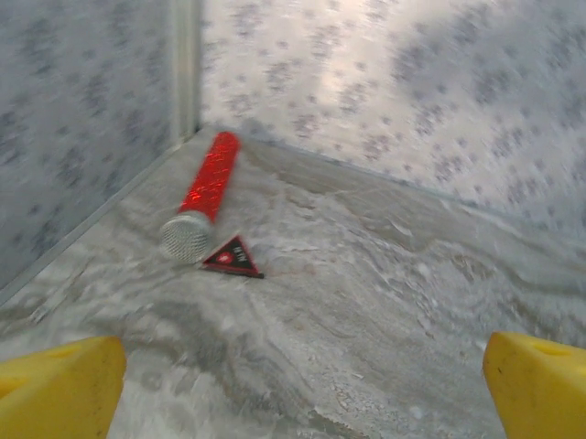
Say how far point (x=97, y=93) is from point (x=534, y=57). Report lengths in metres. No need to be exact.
0.53m
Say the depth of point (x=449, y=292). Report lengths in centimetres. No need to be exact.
41cm
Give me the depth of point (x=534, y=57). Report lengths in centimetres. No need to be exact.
45cm
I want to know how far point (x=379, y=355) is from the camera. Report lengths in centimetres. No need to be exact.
33cm
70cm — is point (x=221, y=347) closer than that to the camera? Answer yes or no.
yes
